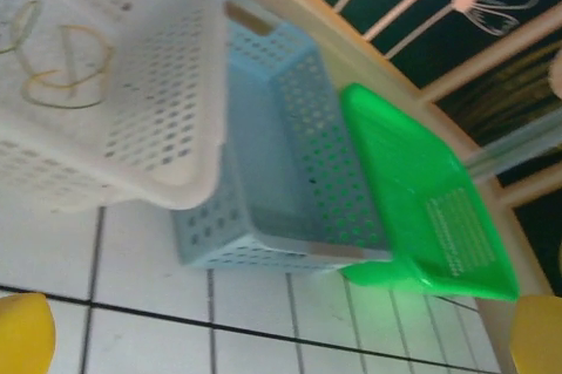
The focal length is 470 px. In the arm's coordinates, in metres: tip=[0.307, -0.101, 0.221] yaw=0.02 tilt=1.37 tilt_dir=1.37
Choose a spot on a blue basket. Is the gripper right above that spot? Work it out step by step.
Blue basket: pixel (290, 208)
Going straight down, the gripper lands: below the picture
Offset right in the picture ~ 0.232 m
Offset up in the picture ~ 0.278 m
Picture right, in the arm's axes = (cos(yaw), sin(yaw)) = (cos(0.02), sin(0.02)) = (1.000, 0.020)
Picture up, in the arm's axes = (-sin(yaw), cos(yaw)) = (-0.020, 1.000)
Move = offset right * picture right + offset up * picture up = 0.232 * (1.000, 0.020) + 0.278 * (-0.020, 1.000) = (0.226, 0.283) m
New position = tip + move = (0.307, -0.101) + (0.226, 0.283) = (0.533, 0.182) m
Length of the move = sqrt(0.226**2 + 0.283**2) = 0.362 m
Lined up (within 0.02 m)? 0.362 >= 0.02, so no
